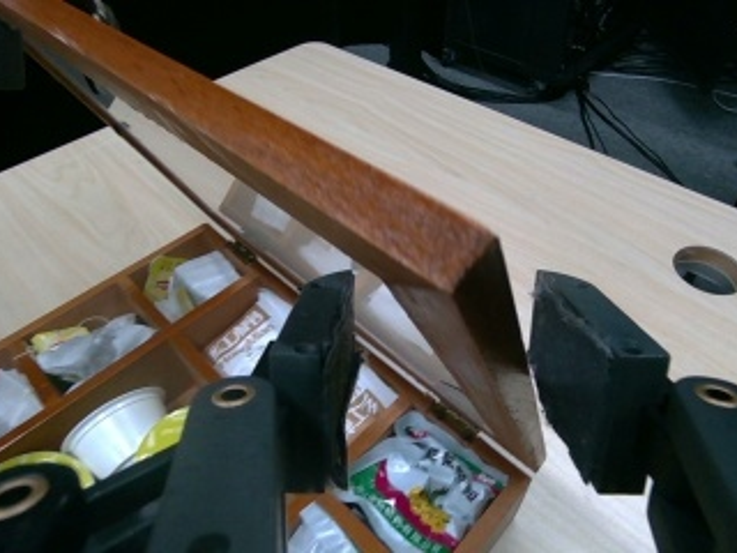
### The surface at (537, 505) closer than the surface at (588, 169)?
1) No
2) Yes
2

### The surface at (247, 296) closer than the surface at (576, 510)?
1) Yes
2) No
2

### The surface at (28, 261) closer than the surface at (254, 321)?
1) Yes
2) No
2

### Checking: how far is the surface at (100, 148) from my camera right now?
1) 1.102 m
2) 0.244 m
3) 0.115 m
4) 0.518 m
4

